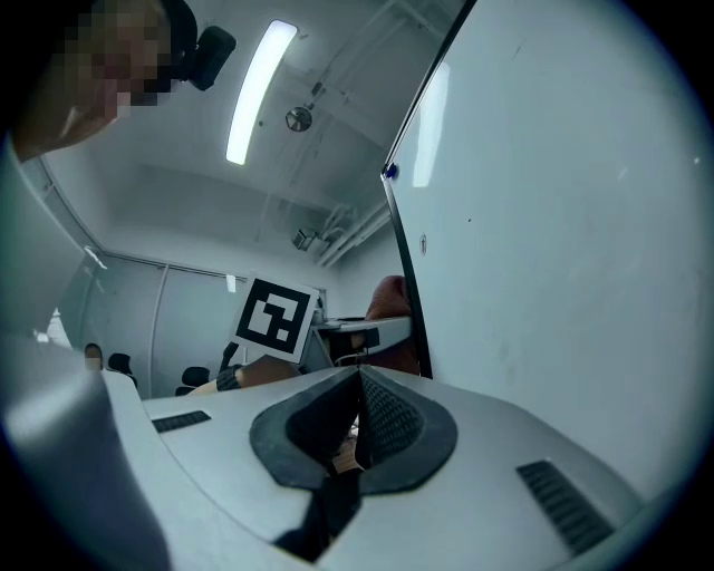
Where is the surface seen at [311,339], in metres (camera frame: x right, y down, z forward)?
(-0.041, 0.048, 0.134)

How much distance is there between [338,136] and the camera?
5.369ft

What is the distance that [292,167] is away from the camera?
197.0 centimetres

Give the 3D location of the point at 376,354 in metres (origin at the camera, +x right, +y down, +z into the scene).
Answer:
(0.018, 0.081, 0.181)

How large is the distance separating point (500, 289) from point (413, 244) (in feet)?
0.438

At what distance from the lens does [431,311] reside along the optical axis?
18.6 centimetres

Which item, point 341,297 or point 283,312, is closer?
point 283,312

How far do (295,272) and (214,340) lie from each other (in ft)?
4.825

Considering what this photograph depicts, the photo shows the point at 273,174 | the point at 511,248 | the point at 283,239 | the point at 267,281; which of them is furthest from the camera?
the point at 283,239

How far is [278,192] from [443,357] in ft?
9.704

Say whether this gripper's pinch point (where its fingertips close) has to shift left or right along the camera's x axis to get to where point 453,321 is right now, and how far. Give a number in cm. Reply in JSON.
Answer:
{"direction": "right", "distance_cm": 9.9}

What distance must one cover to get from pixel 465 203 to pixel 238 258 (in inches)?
104.62

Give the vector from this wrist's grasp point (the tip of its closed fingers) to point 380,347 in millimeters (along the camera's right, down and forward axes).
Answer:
(28, 15, 62)

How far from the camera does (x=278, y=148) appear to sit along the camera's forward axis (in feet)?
5.503

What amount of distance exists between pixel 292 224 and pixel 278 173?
89.7 centimetres

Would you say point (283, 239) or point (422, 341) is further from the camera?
point (283, 239)

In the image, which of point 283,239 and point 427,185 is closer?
point 427,185

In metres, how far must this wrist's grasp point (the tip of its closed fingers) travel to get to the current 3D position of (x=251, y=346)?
0.082

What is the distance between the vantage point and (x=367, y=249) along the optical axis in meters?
2.539

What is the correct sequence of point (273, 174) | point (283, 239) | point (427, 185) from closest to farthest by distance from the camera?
point (427, 185)
point (273, 174)
point (283, 239)

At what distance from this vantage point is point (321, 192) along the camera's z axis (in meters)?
2.427

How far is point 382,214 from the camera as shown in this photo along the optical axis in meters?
1.881

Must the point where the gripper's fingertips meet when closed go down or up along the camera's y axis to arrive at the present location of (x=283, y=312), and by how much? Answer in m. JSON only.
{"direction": "up", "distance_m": 0.028}

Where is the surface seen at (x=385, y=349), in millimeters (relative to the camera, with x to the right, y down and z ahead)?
(27, 75, 179)

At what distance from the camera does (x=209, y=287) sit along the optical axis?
1748 millimetres

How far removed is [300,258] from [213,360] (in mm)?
1920

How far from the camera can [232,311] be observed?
1853 mm
